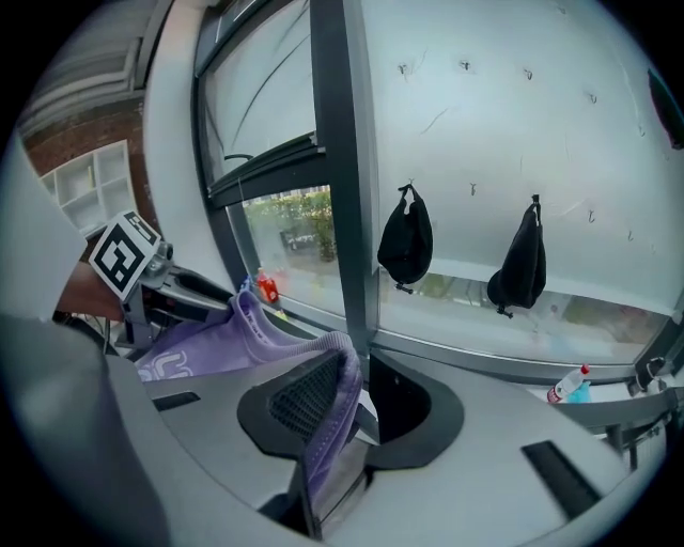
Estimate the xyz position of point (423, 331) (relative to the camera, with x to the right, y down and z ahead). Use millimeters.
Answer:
(268, 218, 557)

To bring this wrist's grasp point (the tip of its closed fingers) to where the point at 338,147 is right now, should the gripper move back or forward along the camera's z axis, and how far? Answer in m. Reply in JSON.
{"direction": "forward", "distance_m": 0.179}

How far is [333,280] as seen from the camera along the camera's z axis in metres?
0.65

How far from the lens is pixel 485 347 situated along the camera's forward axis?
45.1 cm

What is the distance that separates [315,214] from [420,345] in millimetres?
615

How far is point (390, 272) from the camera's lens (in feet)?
1.45

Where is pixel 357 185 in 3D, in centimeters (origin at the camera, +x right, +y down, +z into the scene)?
(1.1, -18.4, 31.1)

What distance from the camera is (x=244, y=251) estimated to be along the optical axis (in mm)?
946

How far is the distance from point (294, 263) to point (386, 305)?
1.495 ft

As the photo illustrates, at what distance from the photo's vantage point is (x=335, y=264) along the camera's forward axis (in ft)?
1.96

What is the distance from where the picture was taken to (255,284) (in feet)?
3.24

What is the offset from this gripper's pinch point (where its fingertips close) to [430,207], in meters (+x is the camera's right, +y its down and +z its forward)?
(0.195, -0.212, 0.245)

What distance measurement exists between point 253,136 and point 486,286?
0.89 m

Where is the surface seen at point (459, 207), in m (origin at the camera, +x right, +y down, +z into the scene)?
(0.248, -0.153, 0.319)

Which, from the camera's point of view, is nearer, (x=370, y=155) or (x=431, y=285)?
(x=370, y=155)

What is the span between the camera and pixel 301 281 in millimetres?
769

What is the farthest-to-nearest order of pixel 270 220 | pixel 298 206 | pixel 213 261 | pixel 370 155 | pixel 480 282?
1. pixel 213 261
2. pixel 270 220
3. pixel 298 206
4. pixel 480 282
5. pixel 370 155

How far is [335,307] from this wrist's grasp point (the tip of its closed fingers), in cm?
62.9

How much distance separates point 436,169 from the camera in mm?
303

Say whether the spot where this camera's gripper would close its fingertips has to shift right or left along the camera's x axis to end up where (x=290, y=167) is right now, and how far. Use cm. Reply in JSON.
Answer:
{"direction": "left", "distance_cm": 16.7}

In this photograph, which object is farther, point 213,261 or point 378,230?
point 213,261

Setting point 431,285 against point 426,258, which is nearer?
point 426,258

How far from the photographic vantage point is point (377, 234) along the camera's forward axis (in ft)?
1.36

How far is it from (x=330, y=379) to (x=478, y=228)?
0.42m

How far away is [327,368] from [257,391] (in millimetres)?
43

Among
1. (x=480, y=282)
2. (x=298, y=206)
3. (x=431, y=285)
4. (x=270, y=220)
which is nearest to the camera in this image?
(x=480, y=282)

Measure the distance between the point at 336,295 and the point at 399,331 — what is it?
301 millimetres
